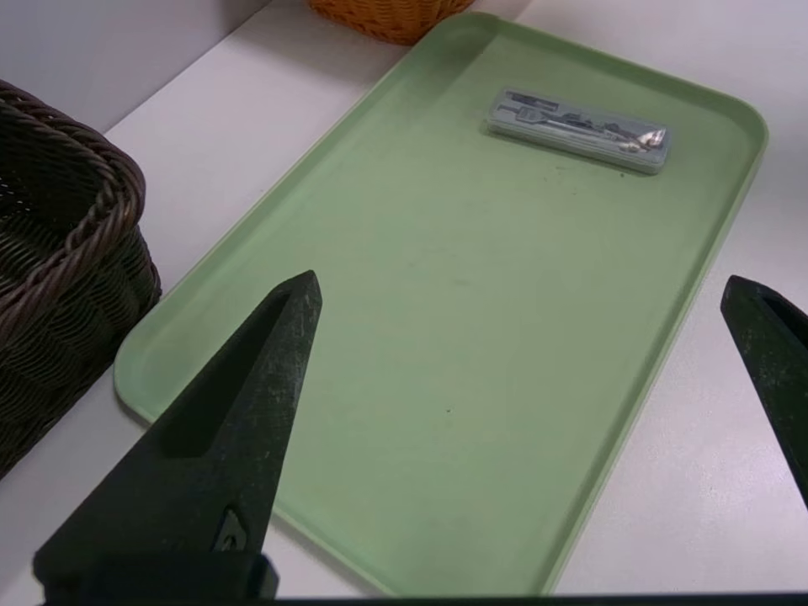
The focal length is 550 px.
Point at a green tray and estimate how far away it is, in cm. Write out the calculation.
Position in the image: (507, 257)
Edge pixels: (262, 199), (648, 388)
Apparent size = sqrt((648 - 262)^2 + (388 - 199)^2) = 430 px
Real size ≈ 27.1 cm
Depth = focal length * real size / apparent size = 550 * 27.1 / 430 = 34.7 cm
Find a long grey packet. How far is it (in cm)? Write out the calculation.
Position in the image: (619, 140)
Edge pixels: (491, 108), (667, 152)
Apparent size = sqrt((667 - 491)^2 + (152 - 108)^2) = 181 px
Real size ≈ 12.4 cm
Depth = focal length * real size / apparent size = 550 * 12.4 / 181 = 37.7 cm
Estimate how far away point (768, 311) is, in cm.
10.3
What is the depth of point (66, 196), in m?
0.311
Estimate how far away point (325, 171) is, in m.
0.379
